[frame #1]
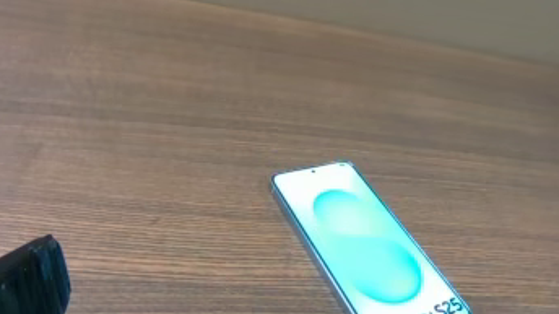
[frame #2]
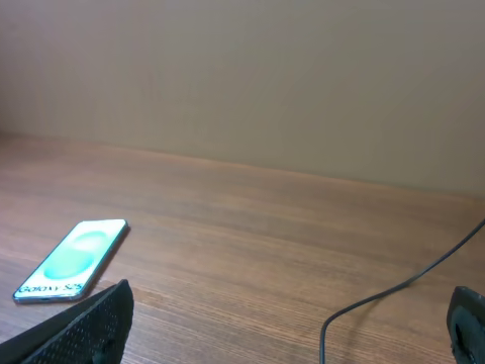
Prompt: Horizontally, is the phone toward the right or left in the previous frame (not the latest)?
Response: right

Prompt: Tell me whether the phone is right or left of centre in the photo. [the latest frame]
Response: left

